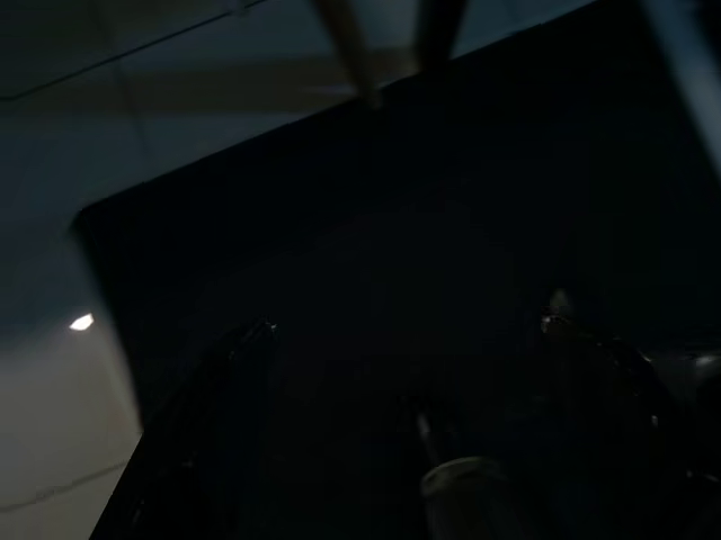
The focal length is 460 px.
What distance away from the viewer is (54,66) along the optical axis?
2.584 feet

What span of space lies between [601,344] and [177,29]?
0.87 meters

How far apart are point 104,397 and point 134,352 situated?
8.4 cm

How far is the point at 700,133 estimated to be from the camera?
0.68 meters

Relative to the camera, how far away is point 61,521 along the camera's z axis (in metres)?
0.70

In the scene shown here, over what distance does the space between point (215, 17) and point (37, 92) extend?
337mm

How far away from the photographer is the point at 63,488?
0.70 m

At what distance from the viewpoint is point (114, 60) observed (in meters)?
0.78

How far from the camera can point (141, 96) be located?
76.2 centimetres

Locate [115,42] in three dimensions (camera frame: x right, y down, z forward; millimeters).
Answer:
(-427, -384, 778)

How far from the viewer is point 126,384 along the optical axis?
0.71 meters

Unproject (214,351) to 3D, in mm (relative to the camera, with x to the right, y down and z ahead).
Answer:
(-31, 18, 96)

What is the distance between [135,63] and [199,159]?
21.2cm

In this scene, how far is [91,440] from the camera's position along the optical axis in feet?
2.31

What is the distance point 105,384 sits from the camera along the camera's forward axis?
708 millimetres

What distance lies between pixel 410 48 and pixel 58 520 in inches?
35.78

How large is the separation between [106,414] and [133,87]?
534 millimetres

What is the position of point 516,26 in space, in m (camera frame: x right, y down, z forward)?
(0.235, -0.377, 0.716)
